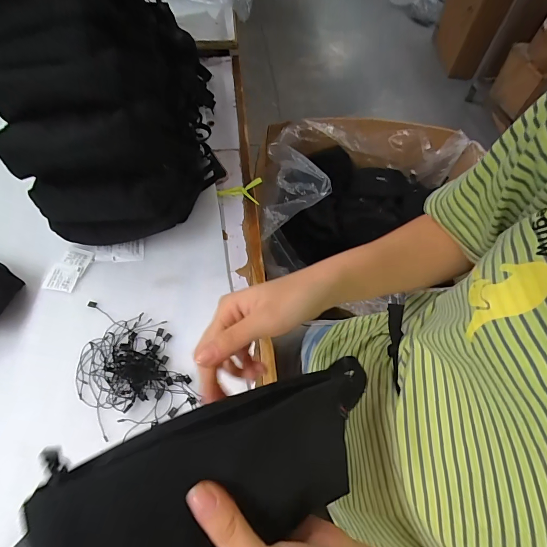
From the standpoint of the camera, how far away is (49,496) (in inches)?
5.69

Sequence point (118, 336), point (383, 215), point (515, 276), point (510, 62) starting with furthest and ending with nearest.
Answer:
point (510, 62) > point (383, 215) > point (118, 336) > point (515, 276)

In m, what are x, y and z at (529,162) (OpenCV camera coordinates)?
(0.181, -0.078, 0.231)

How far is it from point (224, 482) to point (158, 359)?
237 millimetres

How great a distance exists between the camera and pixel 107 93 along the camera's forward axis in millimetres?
365

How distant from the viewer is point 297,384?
9.41 inches

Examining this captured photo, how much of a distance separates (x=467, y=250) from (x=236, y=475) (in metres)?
0.292

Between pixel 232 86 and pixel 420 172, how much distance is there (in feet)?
2.162

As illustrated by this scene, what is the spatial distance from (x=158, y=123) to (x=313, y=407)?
1.265ft

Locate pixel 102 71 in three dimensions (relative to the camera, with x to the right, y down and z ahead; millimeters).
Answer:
(-189, -222, 360)

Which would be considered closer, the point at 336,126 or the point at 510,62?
the point at 336,126

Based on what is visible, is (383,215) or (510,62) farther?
(510,62)

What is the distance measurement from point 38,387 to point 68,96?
333mm

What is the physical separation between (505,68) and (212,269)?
2.516m

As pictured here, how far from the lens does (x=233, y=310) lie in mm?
257

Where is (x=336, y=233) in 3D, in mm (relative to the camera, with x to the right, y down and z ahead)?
(171, -108, 891)

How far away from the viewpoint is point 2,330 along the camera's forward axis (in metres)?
0.416

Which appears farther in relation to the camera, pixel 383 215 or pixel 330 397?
pixel 383 215

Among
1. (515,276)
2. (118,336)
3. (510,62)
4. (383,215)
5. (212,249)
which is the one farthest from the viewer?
(510,62)

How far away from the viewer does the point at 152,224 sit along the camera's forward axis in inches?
17.40

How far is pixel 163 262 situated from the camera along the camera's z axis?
18.63 inches

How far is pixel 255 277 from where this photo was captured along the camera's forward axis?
0.463 m

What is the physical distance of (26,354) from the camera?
40.0 centimetres
